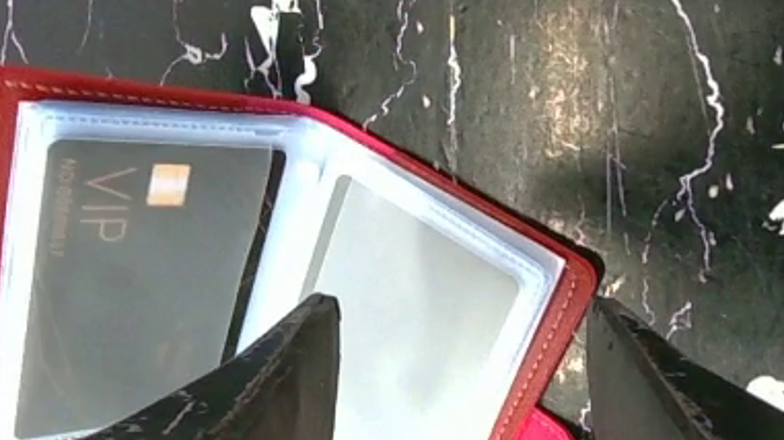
The forward distance from the fingertips along the gripper's pointing direction to the black VIP card is 3.9 cm.
The lateral offset of the black VIP card from the gripper fingertips is 7.5 cm left.
